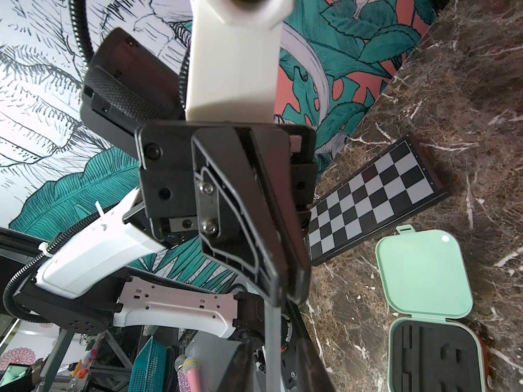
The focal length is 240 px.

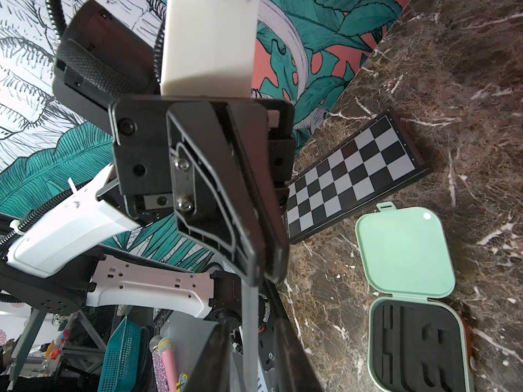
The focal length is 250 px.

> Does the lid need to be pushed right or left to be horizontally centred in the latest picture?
Left.
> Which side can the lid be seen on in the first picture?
Right.
